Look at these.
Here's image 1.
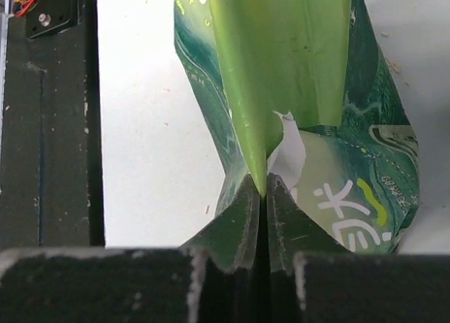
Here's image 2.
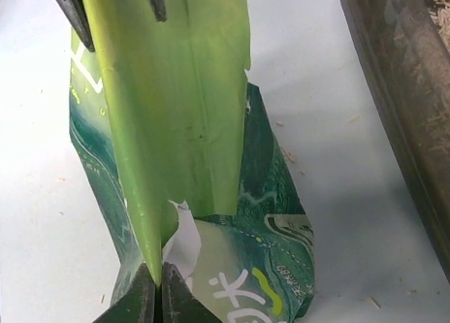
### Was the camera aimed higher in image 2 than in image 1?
Yes.

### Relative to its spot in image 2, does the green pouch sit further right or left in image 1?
Right.

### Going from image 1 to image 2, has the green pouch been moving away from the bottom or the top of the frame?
The top.

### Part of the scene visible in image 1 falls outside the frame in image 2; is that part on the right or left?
Left.

